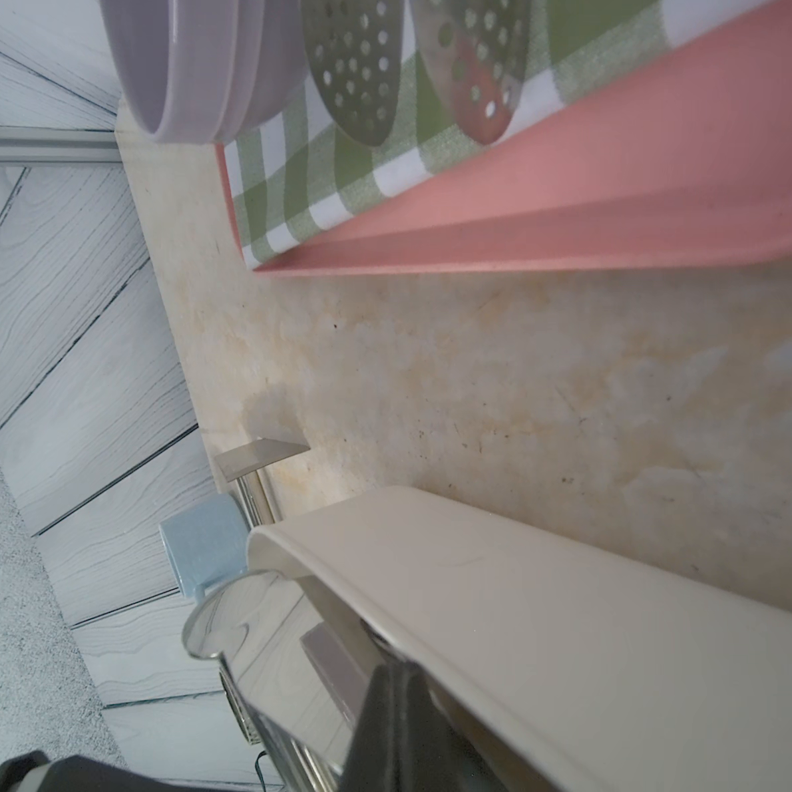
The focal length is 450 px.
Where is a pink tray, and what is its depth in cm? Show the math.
Location: (735, 155)
Edges: (624, 79), (717, 264)
Span in pixels = sqrt((717 - 624)**2 + (264 - 79)**2) = 207 px
Real span ~ 4.3 cm
Depth = focal length * real span / span in pixels = 450 * 4.3 / 207 = 9.3 cm
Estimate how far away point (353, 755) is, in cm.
6.8
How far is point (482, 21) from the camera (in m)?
0.099
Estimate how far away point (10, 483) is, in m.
0.555
